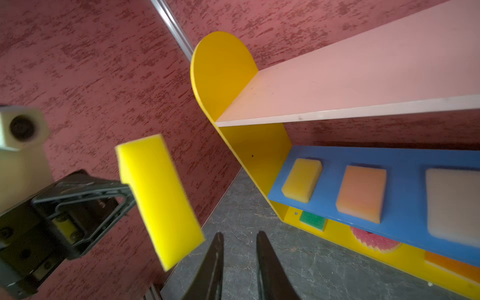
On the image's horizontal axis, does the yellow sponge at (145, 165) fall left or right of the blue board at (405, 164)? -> Left.
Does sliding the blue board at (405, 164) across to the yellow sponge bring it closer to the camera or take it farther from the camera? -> Closer.
